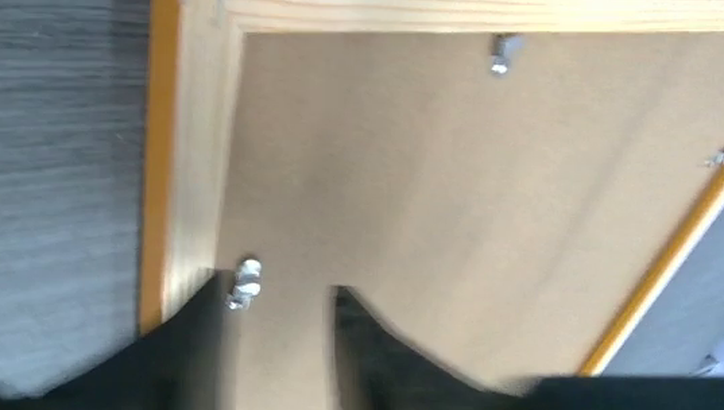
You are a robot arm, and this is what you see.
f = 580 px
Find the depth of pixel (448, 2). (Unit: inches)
Roughly 6 in.
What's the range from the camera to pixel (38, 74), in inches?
Roughly 5 in.
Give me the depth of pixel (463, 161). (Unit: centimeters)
Roughly 22 cm.
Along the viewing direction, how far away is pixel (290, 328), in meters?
Roughly 0.22 m.
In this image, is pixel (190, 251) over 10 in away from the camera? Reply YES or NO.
NO.
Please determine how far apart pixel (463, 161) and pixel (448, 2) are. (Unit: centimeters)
Roughly 7 cm.
